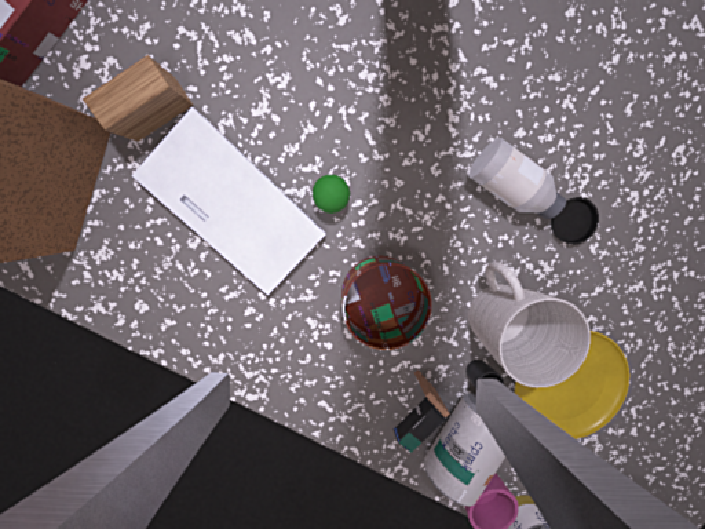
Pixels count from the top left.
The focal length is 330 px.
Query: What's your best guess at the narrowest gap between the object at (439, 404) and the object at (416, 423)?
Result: 0.9 centimetres
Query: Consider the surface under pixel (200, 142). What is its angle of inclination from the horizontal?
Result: 0 degrees
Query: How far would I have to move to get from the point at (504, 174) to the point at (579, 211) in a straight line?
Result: 13.9 centimetres
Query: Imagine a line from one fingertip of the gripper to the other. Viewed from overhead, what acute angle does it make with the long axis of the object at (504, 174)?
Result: 31 degrees
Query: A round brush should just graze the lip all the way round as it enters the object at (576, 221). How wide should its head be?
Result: 5.3 centimetres
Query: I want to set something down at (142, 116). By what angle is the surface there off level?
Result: 90 degrees
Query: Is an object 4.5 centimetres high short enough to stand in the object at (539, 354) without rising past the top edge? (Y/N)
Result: Y
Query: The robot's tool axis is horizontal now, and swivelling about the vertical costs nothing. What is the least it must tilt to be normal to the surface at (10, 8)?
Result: 90 degrees
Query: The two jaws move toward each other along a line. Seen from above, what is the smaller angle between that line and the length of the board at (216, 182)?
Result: 43 degrees
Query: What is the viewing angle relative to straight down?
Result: 10 degrees
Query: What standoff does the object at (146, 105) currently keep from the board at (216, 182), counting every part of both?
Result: 0.8 centimetres
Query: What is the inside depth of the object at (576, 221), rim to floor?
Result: 0.7 centimetres
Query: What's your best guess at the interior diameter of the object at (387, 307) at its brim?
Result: 9.4 centimetres
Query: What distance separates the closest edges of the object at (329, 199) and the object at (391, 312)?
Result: 6.5 centimetres
